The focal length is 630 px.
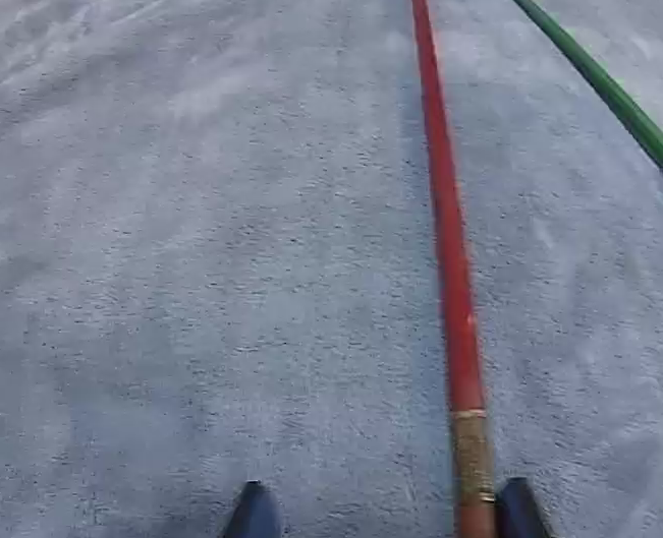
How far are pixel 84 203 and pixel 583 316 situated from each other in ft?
0.459

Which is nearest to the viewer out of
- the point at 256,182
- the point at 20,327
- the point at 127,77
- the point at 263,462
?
the point at 263,462

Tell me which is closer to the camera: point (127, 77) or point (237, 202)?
point (237, 202)

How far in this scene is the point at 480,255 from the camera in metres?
0.156

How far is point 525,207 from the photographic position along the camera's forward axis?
164 mm

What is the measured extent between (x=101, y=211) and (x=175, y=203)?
0.88 inches

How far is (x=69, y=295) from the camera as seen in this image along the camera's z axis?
0.154 metres

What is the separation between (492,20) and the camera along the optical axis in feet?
0.715

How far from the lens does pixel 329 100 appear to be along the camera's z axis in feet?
0.629

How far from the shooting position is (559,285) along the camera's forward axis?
15.0 cm

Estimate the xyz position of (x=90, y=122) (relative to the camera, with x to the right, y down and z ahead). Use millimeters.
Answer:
(-80, -49, 193)

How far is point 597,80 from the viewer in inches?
7.74

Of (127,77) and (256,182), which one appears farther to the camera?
(127,77)

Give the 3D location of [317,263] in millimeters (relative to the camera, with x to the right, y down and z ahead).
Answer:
(-4, -1, 157)

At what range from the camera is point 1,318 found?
0.498ft

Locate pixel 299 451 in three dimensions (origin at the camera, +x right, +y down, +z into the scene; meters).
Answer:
(-0.007, 0.039, 0.129)

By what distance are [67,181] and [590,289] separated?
0.497ft

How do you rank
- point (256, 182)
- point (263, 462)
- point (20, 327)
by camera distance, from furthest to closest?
point (256, 182) > point (20, 327) > point (263, 462)

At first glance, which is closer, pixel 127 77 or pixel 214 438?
pixel 214 438

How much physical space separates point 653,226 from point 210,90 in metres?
0.143

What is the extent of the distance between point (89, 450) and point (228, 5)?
0.174 m

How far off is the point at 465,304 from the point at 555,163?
6.0 cm

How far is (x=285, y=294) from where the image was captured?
152 millimetres
